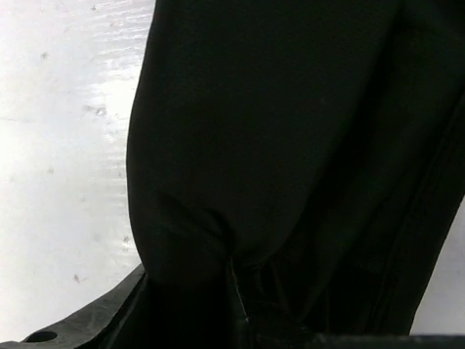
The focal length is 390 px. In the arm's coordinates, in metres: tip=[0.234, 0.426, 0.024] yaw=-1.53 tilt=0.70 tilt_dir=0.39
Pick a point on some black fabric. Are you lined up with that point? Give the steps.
Black fabric: at (295, 116)
Where the gripper would land if lowered vertically: (199, 260)
Gap right in the picture: about 0.037 m
Gap up in the picture: about 0.056 m
Picture right, in the arm's axes = (cos(yaw), sin(yaw)) = (cos(-1.53), sin(-1.53)) = (0.041, -0.999)
Picture up, in the arm's axes = (-sin(yaw), cos(yaw)) = (0.999, 0.041)
Move = gap right * picture right + gap up * picture up = 0.037 * (0.041, -0.999) + 0.056 * (0.999, 0.041) = (0.057, -0.035) m
Goal = tip + move = (0.234, 0.426) + (0.057, -0.035) = (0.291, 0.391) m
Length of the move = sqrt(0.057^2 + (-0.035)^2) = 0.067 m
Lined up (within 0.02 m)? 0.067 >= 0.02, so no
